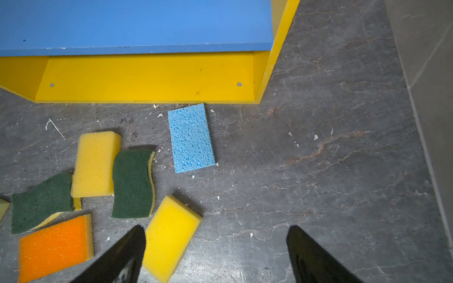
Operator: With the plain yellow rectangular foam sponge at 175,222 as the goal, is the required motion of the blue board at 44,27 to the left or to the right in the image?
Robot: Right.
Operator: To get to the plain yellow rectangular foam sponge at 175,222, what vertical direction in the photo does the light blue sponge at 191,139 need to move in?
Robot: Down.
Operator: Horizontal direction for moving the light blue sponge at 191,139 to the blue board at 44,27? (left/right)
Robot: Left.
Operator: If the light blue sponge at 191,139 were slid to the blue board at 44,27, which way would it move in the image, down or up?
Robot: Up.
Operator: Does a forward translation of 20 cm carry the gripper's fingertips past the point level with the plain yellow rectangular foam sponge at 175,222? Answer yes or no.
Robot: Yes.
